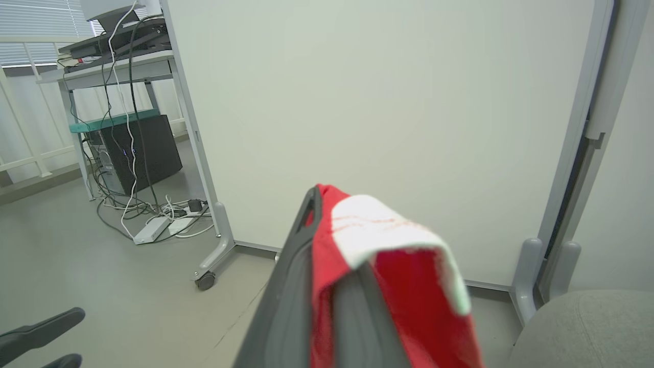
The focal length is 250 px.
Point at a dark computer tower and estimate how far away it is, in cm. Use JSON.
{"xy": [110, 139], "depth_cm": 141.7}
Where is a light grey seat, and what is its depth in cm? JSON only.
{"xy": [589, 330], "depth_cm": 28.7}
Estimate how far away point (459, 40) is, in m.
0.48
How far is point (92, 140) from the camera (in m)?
1.43
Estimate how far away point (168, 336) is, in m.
0.69
